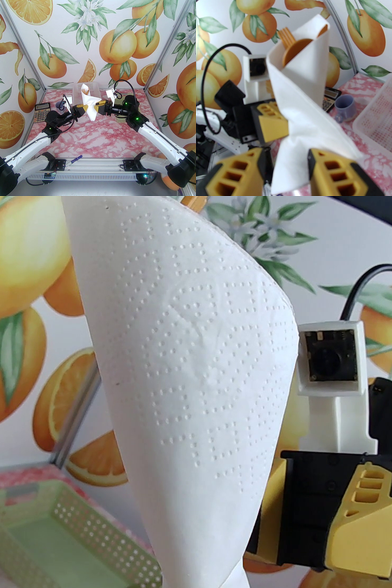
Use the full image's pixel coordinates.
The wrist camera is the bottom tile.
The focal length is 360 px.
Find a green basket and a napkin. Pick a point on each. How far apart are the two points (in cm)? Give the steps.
Green basket: pixel (48, 530), depth ~ 61.0 cm
Napkin: pixel (192, 380), depth ~ 6.4 cm
Offset in the image plane ~ 33.9 cm
Depth offset = 61.0 - 6.4 = 54.6 cm
Distance = sqrt(offset in the image plane**2 + depth offset**2) = sqrt(33.9**2 + 54.6**2) = 64.3 cm
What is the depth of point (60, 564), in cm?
54.7
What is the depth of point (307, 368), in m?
0.19
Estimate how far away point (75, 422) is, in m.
0.88
